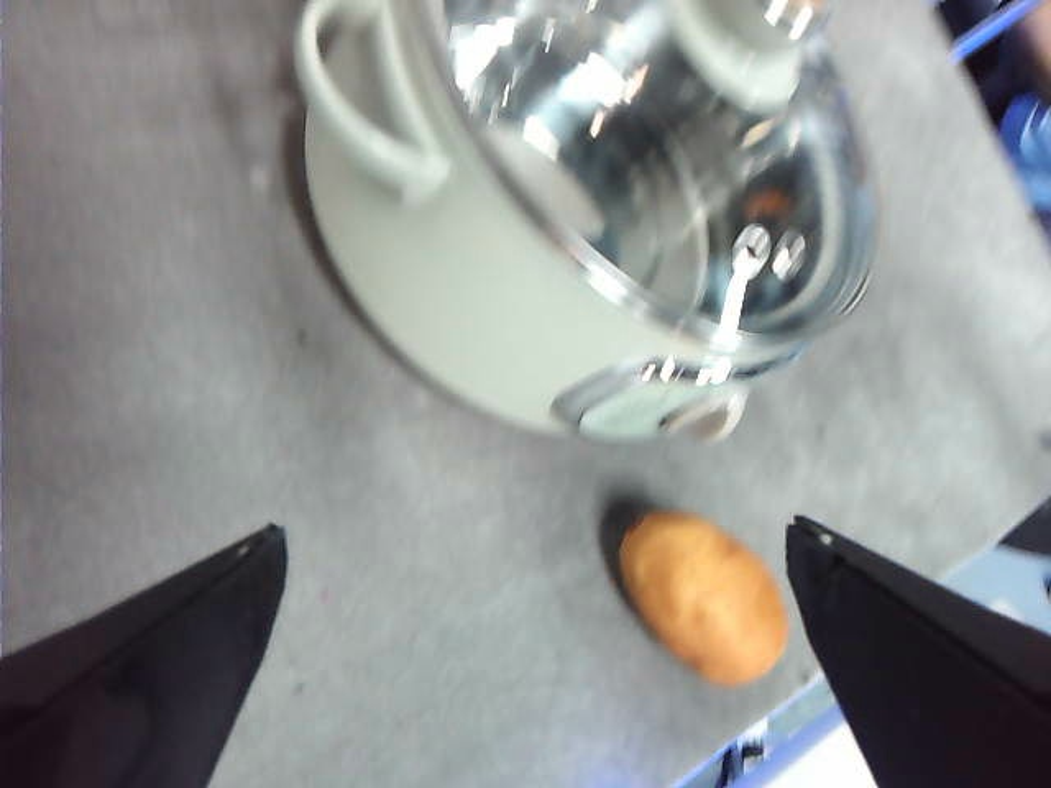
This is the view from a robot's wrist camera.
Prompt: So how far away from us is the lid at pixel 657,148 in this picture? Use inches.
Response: 17.0 in

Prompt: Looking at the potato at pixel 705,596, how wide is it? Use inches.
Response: 2.6 in

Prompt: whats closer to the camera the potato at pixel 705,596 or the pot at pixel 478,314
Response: the pot

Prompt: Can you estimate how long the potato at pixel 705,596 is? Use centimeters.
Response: 9.8 cm

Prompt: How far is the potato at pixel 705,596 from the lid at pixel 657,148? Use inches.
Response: 9.9 in

